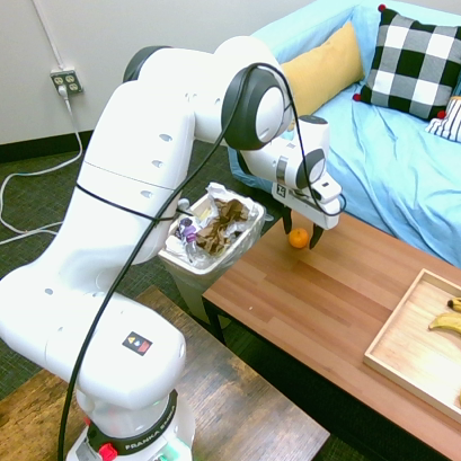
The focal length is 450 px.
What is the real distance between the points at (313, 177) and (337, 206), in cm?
14.6
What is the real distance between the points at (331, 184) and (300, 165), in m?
0.162
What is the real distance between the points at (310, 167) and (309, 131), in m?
0.087
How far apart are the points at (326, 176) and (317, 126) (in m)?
0.147
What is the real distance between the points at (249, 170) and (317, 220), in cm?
22.6
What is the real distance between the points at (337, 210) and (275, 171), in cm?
20.9
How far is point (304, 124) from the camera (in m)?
0.979
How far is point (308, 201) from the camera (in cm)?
111.1
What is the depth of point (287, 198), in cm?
115.7
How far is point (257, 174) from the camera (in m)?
0.983
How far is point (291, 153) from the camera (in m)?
0.945
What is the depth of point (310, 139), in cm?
96.7
